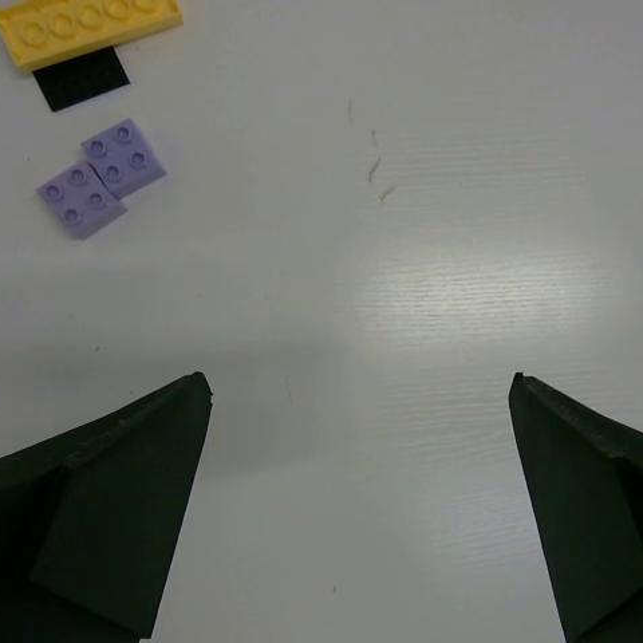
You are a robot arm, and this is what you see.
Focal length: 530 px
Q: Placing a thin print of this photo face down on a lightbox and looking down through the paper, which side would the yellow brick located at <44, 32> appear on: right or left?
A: right
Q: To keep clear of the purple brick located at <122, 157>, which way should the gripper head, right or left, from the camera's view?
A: right
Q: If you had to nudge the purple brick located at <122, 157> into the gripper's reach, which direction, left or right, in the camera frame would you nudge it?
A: right
